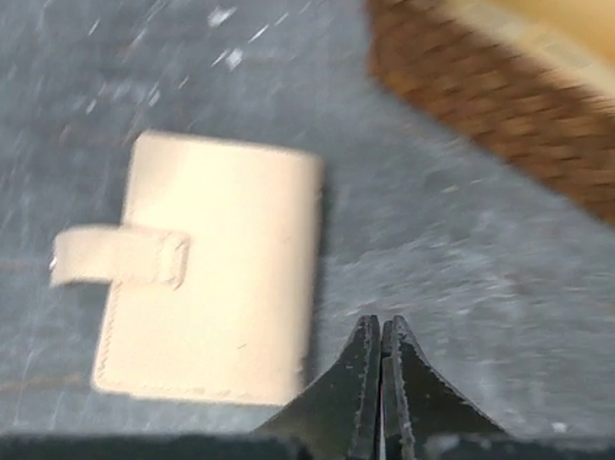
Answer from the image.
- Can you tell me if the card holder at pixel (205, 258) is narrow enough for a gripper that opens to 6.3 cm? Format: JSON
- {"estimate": false}
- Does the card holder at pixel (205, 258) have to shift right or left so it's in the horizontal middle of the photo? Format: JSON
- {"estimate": "right"}
